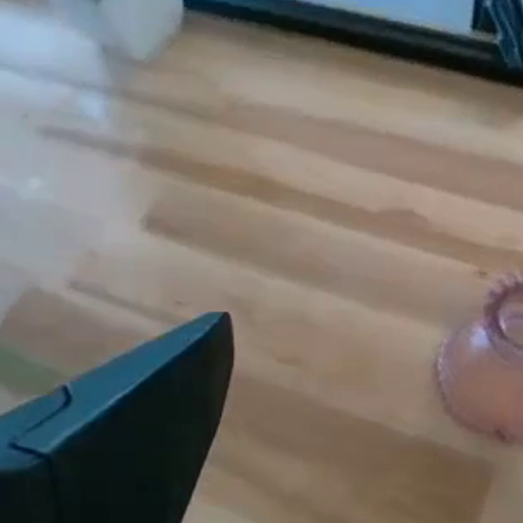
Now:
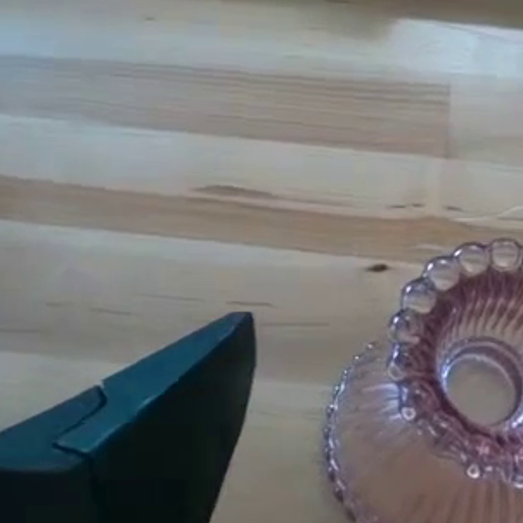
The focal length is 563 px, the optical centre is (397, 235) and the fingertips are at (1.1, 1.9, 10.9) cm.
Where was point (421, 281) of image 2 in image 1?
[499, 282]
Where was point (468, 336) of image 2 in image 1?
[518, 307]
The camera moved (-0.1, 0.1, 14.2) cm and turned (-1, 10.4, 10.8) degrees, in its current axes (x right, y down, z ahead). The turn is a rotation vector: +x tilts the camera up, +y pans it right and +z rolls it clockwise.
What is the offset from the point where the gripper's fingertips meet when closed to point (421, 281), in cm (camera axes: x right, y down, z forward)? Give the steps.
In image 1: (499, 282)
Lens distortion: small, but the point shifts too little to triangulate reliably
Estimated depth ≈ 9.5 cm
Right of the camera = (x − centre x) × depth ÷ focal length = (421 − 397) × 9.5 ÷ 563 = 0.4 cm
Down from the camera = (y − centre y) × depth ÷ focal length = (281 − 235) × 9.5 ÷ 563 = 0.8 cm
From the fingertips = (right, down, depth) − fingertips = (0.4, 0.8, 9.5) − (1.1, 1.9, 10.9) = (-0.7, -1.1, -1.4) cm
Would the fingertips close on that exact spot? maybe
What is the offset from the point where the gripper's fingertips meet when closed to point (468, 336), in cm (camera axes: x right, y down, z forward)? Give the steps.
In image 1: (518, 307)
Lens distortion: small
Corrected for the turn = (518, 307) rotated by (1, -10.4, -10.8) degrees = (425, 282)
Parallax in y = 282 − 336 = -54 px
Pixels from centre = 282 − 235 = 47 px
Depth = (focal length × move down − pixels from centre × move ahead) ÷ parallax = (563 × 0.1 − 47 × 14.2) ÷ (-54) = (56.3 − 667.4) ÷ (-54) = -611.1 ÷ (-54) = 11.3 cm
Right of the camera = (x − centre x) × depth ÷ focal length = (468 − 397) × 11.3 ÷ 563 = 1.4 cm
Down from the camera = (y − centre y) × depth ÷ focal length = (336 − 235) × 11.3 ÷ 563 = 2.0 cm
From the fingertips = (right, down, depth) − fingertips = (1.4, 2.0, 11.3) − (1.1, 1.9, 10.9) = (0.3, 0.1, 0.4) cm
Would the fingertips close on that exact spot? yes
